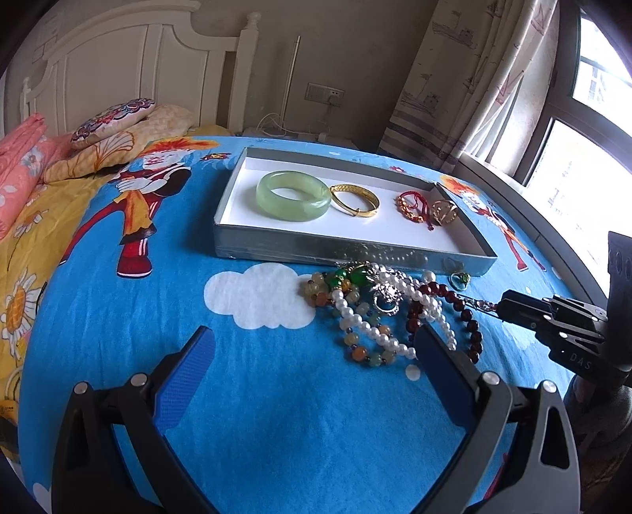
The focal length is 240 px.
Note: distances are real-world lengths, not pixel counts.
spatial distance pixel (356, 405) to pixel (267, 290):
98 millimetres
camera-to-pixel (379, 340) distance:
145 millimetres
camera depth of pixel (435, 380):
82 millimetres
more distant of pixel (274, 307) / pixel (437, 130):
Pixel (437, 130)
